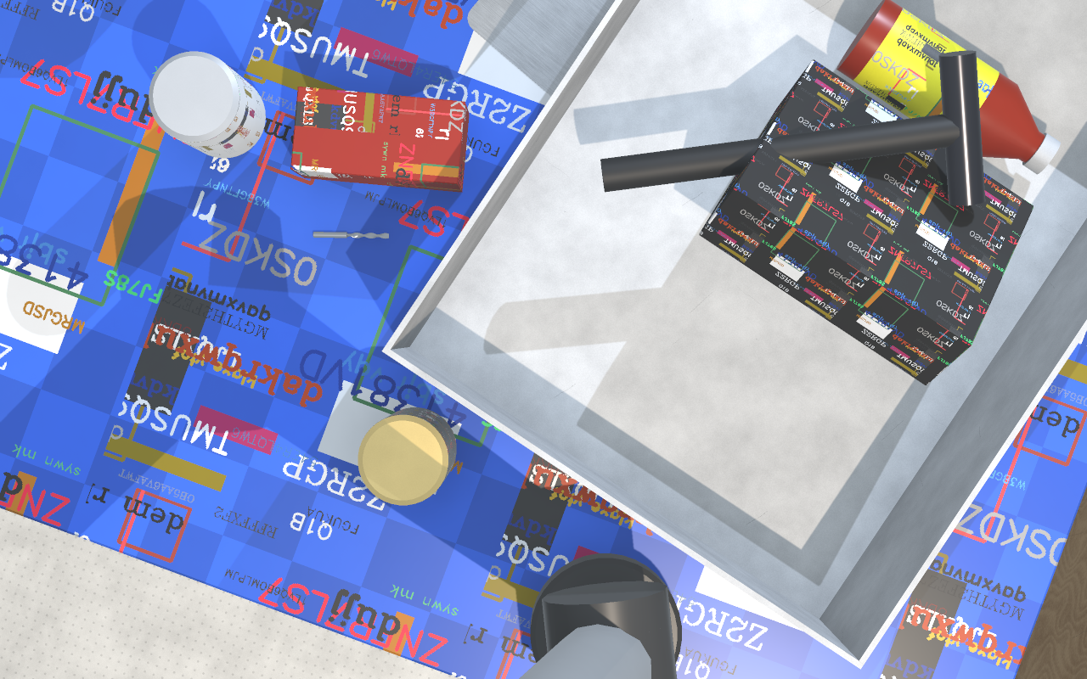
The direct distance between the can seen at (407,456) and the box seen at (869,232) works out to 0.4 m.
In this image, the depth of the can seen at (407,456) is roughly 1.2 m.
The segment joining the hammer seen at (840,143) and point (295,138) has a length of 0.4 m.
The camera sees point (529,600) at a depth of 1.3 m.
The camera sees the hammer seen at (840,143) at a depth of 1.2 m.
